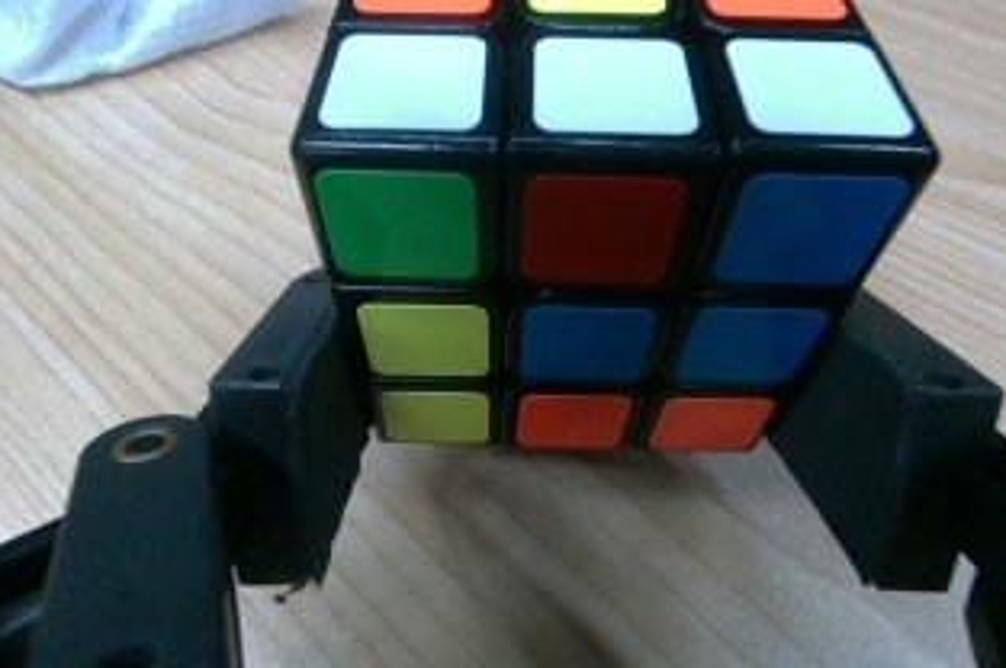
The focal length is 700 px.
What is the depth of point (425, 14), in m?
0.067
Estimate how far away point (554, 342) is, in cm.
7.5
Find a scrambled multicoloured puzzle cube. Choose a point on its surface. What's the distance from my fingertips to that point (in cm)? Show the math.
Where the fingertips would meet: at (552, 322), depth ≈ 11.2 cm
Scrambled multicoloured puzzle cube: at (589, 139), depth ≈ 5.7 cm
Ahead = object depth - fingertip depth = 5.7 - 11.2 = -5.5 cm
Right of the fingertips ≈ -0.1 cm
Down from the fingertips ≈ -1.8 cm
Distance = √(ahead² + right² + down²) = √((-5.5)² + (-0.1)² + (-1.8)²) = 5.8 cm
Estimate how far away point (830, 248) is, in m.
0.064
